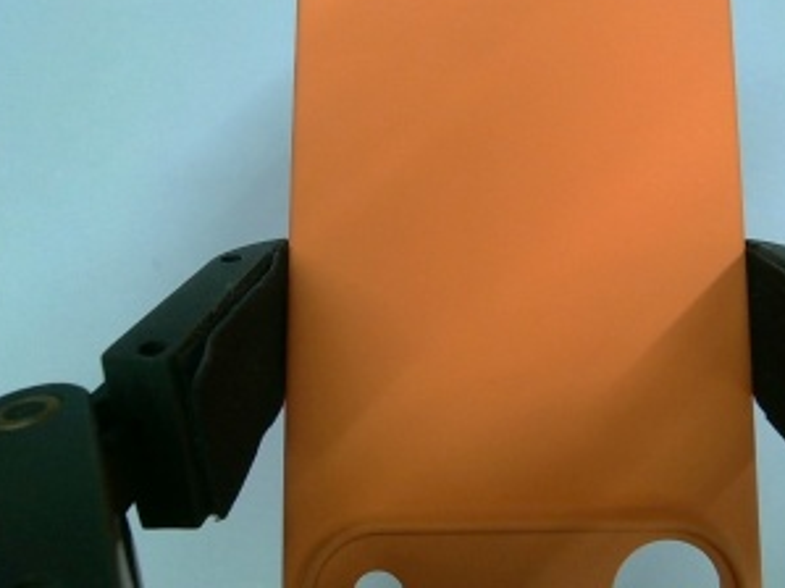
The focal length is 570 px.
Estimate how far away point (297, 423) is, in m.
0.08
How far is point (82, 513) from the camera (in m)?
0.05
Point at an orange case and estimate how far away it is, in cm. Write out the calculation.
Position in the image: (521, 400)
Edges: (295, 273), (744, 273)
Span in the image = 744 - 295 = 449 px
True span ≈ 6.7 cm
Depth = focal length · true span / span in the image = 570 · 6.7 / 449 = 8.5 cm
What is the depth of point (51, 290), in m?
0.18
